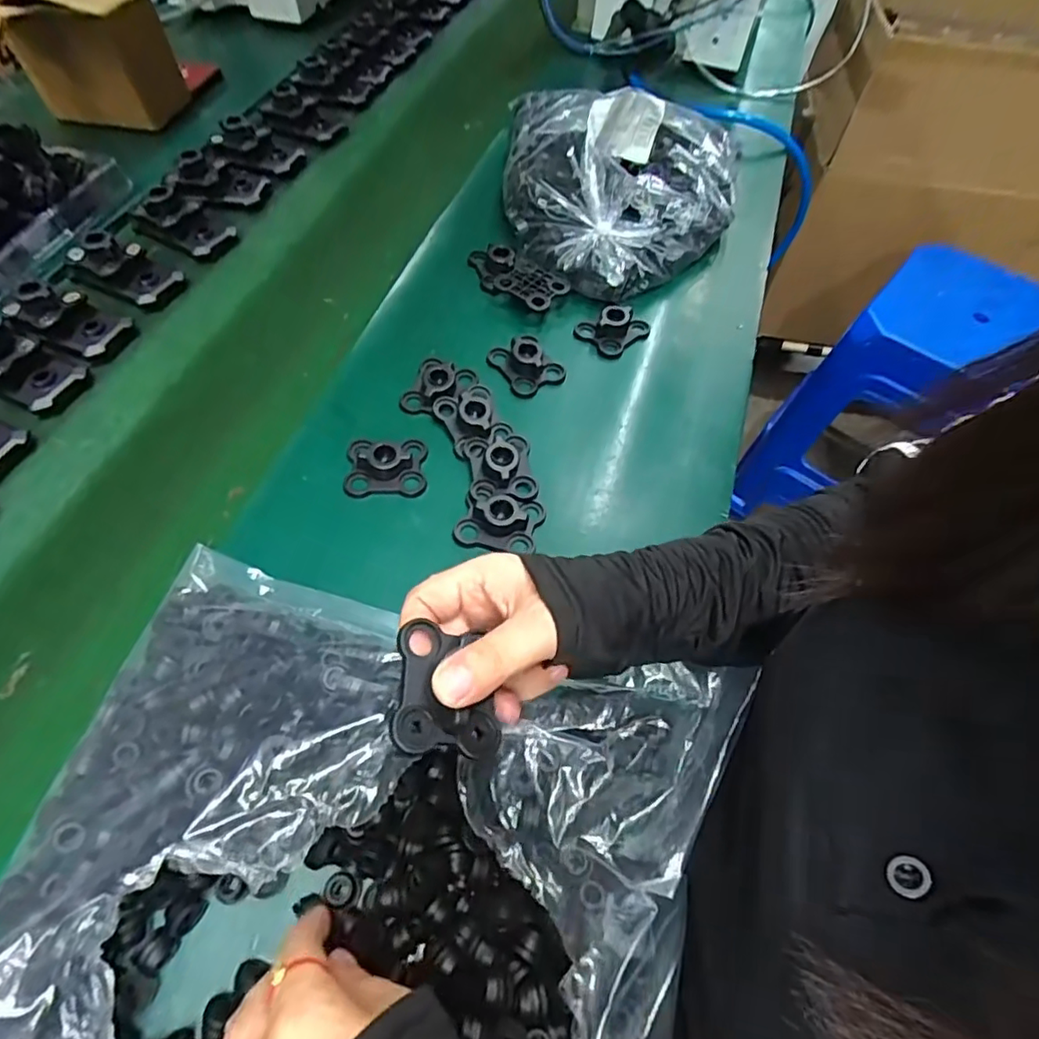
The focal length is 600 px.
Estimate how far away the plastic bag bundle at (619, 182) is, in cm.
61.8
